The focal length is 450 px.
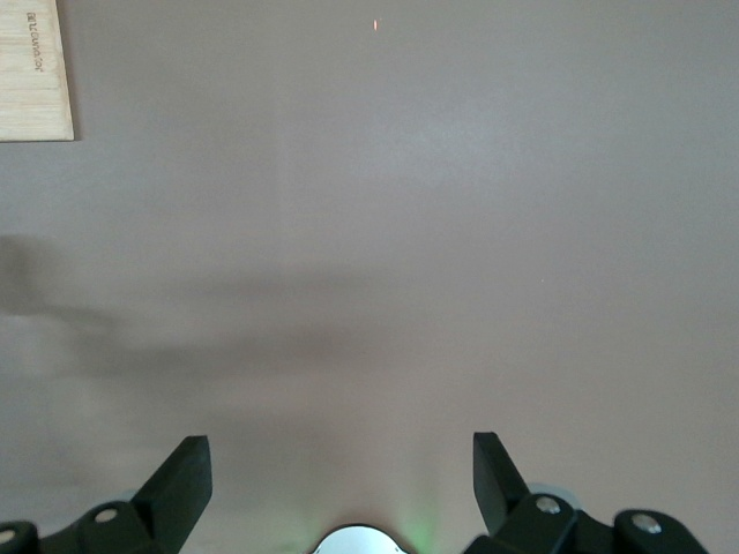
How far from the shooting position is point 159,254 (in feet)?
2.087

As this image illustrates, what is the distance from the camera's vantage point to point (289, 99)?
596mm

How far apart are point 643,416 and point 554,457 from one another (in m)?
0.147

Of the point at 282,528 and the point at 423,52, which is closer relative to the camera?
the point at 423,52

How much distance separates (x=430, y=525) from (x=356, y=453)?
173mm

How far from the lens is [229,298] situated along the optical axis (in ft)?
2.121

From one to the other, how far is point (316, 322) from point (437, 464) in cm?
29.1

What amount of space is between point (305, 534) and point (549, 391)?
0.448 metres

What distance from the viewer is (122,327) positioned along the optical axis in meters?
0.657

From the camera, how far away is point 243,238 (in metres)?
0.630

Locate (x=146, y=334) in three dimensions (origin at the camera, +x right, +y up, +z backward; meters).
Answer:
(-0.335, -0.082, -0.658)

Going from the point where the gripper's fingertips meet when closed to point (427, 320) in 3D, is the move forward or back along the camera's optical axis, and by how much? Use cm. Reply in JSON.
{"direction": "forward", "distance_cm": 48.4}

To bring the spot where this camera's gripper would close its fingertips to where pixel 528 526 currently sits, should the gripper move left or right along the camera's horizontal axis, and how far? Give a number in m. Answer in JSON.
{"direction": "right", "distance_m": 0.045}

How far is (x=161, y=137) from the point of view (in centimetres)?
60.7

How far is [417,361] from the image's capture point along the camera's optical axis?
660 mm

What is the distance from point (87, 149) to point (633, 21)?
0.748 m

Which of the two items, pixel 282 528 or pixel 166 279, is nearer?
pixel 166 279

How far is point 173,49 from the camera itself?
1.924 ft

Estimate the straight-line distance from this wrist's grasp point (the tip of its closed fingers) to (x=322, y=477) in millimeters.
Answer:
593

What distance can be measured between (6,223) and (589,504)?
38.19 inches

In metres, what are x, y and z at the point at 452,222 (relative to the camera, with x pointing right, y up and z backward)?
(0.111, 0.079, -0.622)

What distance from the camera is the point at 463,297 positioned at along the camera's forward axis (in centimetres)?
64.2

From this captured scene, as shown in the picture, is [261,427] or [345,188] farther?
[261,427]

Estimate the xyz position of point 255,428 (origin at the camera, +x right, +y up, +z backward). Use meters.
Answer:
(-0.179, -0.230, -0.683)

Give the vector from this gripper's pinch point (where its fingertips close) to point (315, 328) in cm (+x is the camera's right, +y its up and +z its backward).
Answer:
(-7.2, -1.3, -48.9)
